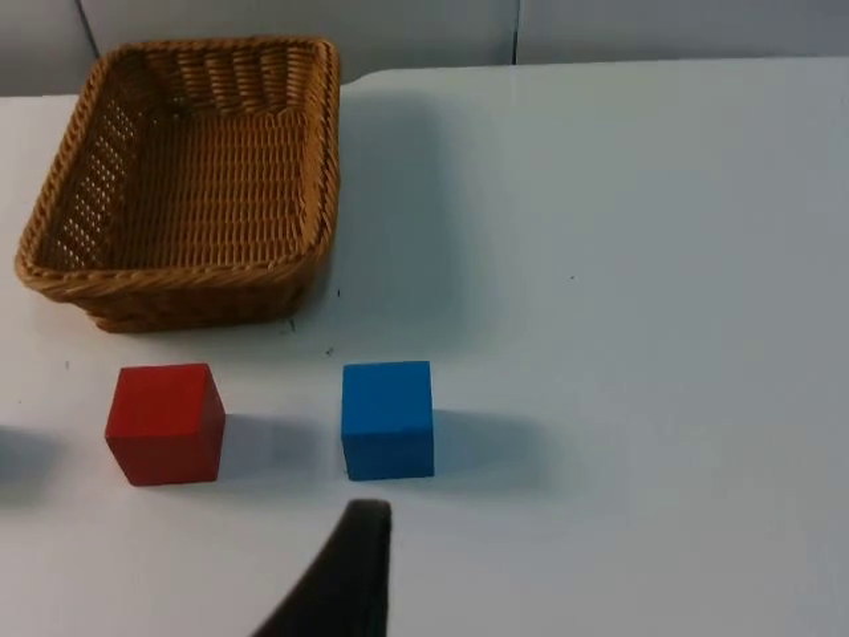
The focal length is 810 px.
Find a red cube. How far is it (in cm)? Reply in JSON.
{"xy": [166, 425], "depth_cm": 43.7}
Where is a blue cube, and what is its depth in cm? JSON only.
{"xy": [386, 420], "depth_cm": 43.6}
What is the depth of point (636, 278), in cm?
57.2
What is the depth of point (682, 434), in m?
0.484
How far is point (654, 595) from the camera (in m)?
0.420
